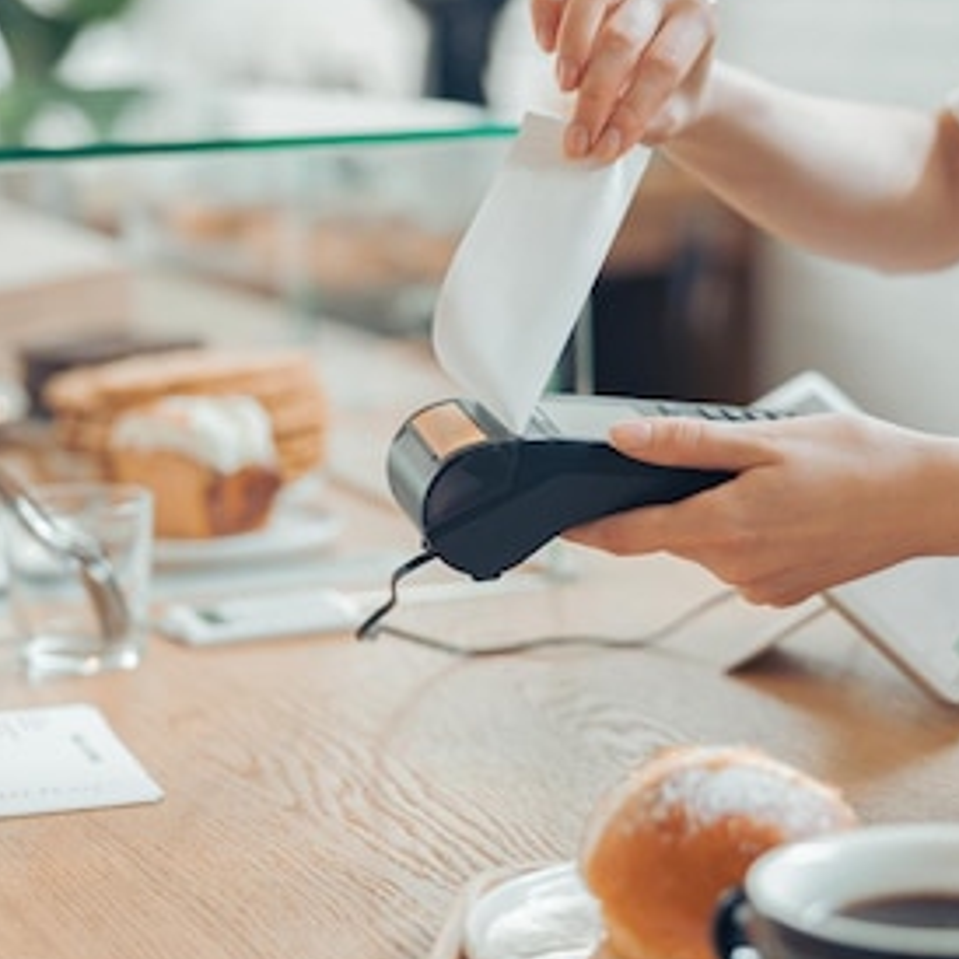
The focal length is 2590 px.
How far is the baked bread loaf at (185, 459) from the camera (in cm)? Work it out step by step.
Edge pixels: (109, 468), (282, 468)
True size: about 11.6 cm
Size in the image = 282 - 109 = 173 px
Distance = focal length * true size / size in the image = 2590 * 11.6 / 173 = 173.7 cm
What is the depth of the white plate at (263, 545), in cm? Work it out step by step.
Edge pixels: (153, 558), (339, 522)
True size: about 12.8 cm
Size in the image = sqrt((339 - 153)^2 + (558 - 522)^2) = 189 px
Distance = focal length * true size / size in the image = 2590 * 12.8 / 189 = 175.4 cm
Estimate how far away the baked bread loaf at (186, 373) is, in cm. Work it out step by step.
Edge pixels: (52, 415), (328, 415)
True size: about 19.3 cm
Size in the image = 328 - 52 = 276 px
Distance = focal length * true size / size in the image = 2590 * 19.3 / 276 = 181.1 cm
